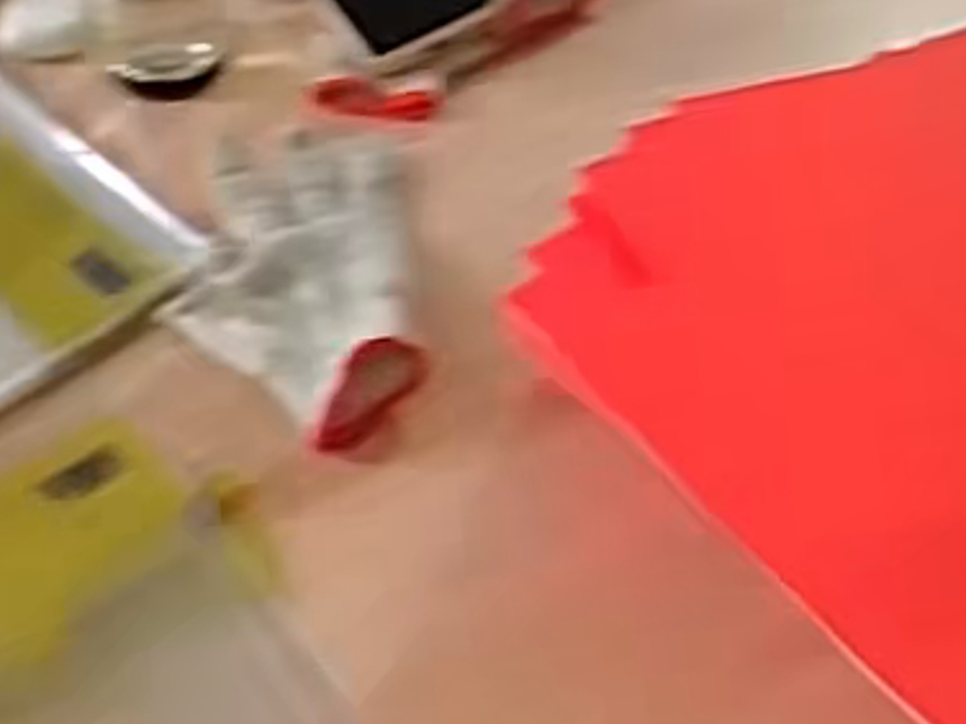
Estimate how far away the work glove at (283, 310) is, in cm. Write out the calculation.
Edge pixels: (323, 131), (323, 452)
Real size ≈ 15.1 cm
Apparent size = 452 - 131 = 321 px
Focal length ≈ 1530 px
Distance from the camera = focal length * real size / apparent size = 1530 * 15.1 / 321 = 72.0 cm
